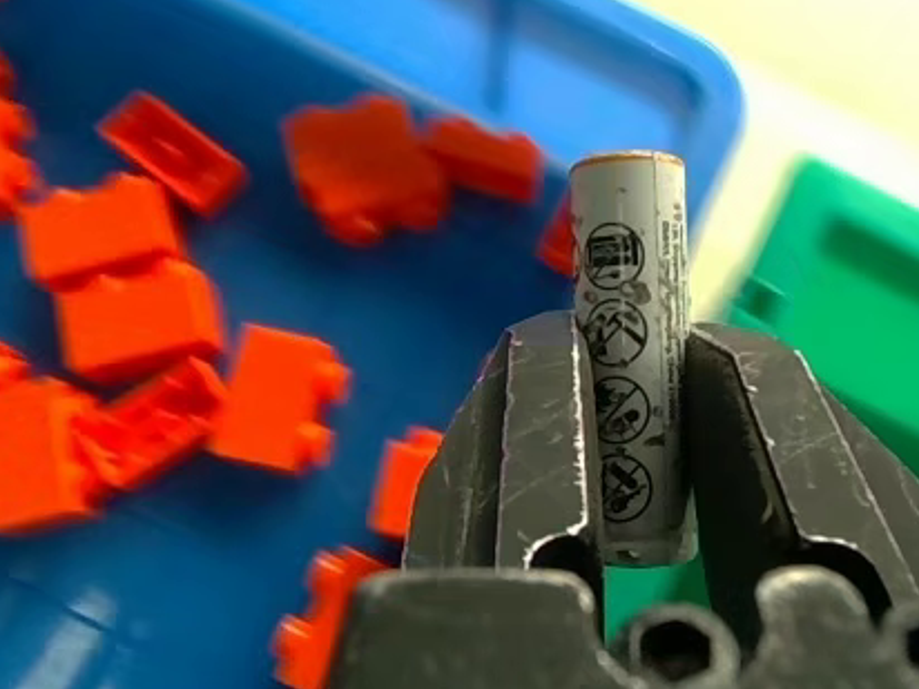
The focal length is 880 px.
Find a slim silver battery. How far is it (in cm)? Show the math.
Pixel: (627, 195)
Endpoints: (625, 152), (645, 564)
Apparent size = sqrt((645 - 625)^2 + (564 - 152)^2) = 412 px
True size: about 4.7 cm
Depth = focal length * true size / apparent size = 880 * 4.7 / 412 = 10.0 cm
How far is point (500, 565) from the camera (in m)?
0.06
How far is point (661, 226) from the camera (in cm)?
10.2
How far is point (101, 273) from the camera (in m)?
0.21
